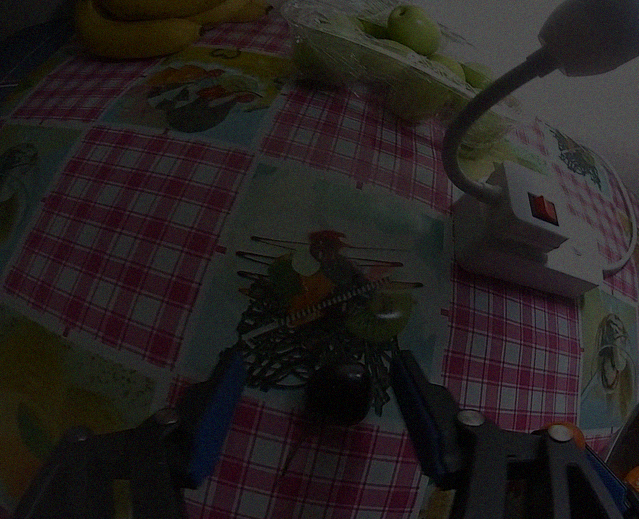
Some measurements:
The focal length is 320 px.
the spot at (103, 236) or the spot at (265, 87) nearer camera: the spot at (103, 236)
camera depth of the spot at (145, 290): 13.3 cm
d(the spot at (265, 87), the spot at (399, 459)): 23.8 cm
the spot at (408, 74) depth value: 16.5 cm
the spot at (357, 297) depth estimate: 15.1 cm
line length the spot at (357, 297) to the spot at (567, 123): 35.3 cm
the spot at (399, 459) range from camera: 12.2 cm
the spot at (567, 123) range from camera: 27.1 cm
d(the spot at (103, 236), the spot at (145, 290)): 4.1 cm
